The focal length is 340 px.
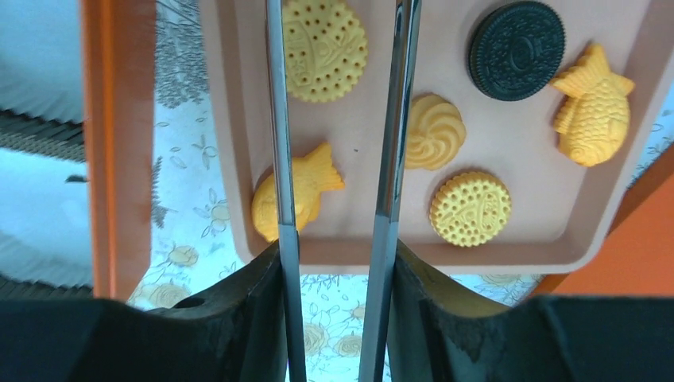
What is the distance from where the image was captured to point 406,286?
0.086 meters

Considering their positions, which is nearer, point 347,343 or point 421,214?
point 421,214

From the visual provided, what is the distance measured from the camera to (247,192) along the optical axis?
18.9 centimetres

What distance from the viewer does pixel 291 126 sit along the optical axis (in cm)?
18.6

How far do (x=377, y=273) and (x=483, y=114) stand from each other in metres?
0.125

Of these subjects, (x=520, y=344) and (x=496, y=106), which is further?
(x=496, y=106)

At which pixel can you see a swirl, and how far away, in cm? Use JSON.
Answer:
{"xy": [433, 131], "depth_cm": 18.0}

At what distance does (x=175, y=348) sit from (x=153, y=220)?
202 mm

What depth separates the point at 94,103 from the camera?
13.4cm

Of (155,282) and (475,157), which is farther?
(155,282)

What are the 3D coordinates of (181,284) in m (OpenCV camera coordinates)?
(-0.113, 0.064, 0.244)

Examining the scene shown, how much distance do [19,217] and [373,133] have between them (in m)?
0.217

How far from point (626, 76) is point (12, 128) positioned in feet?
1.009

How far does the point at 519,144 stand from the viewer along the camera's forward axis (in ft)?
0.661

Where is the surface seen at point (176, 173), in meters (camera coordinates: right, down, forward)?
(-0.100, -0.013, 0.208)

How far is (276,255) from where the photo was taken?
0.112 m

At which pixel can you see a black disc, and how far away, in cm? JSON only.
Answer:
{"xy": [517, 50], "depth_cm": 16.8}

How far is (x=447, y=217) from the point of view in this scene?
20.5 cm

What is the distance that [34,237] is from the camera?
0.210 m

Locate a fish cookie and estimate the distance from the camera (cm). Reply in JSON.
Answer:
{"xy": [306, 191], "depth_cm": 18.7}
